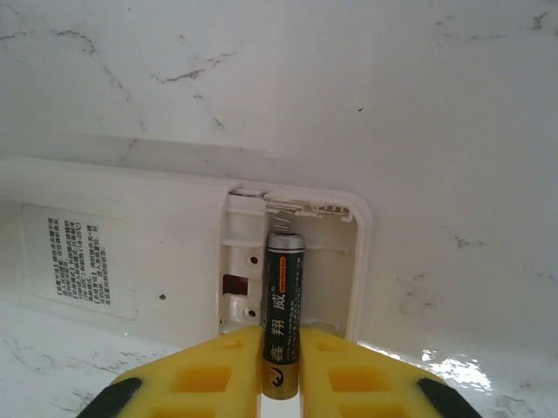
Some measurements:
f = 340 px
- Test item: indicate whether the white remote control near [157, 261] is located left or right of the gripper.
- left
- How far must the jaws travel forward to reach the level of the white remote control near [157, 261]?
- It's 1.0 centimetres.
- Give the vertical distance between the gripper's pointing direction and the white remote control near [157, 261] in the hand-mounted camera view.
- The white remote control near [157, 261] is 2.0 centimetres up.
- Is the black battery near [285, 296] less than 3 centimetres away from the gripper tips or not?
- yep
